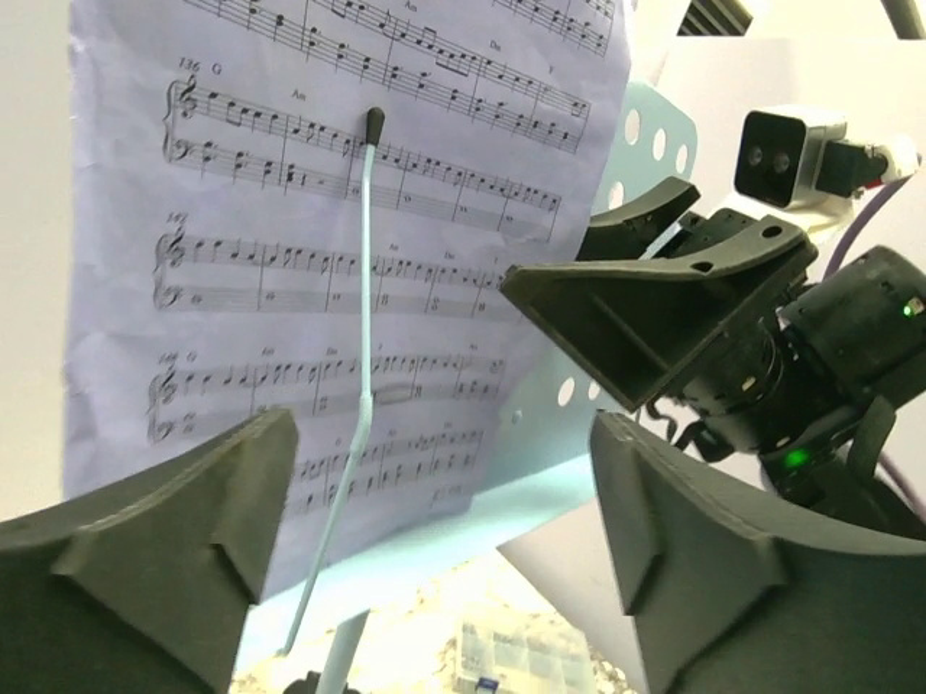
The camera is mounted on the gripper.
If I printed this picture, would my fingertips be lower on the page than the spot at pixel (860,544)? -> no
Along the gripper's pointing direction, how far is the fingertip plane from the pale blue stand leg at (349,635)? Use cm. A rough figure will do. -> 2 cm
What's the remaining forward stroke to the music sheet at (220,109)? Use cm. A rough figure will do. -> 8 cm
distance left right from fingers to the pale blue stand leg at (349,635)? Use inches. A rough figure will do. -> left 3 in
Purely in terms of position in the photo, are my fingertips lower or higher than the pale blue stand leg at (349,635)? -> higher
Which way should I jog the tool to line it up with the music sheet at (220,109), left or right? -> left
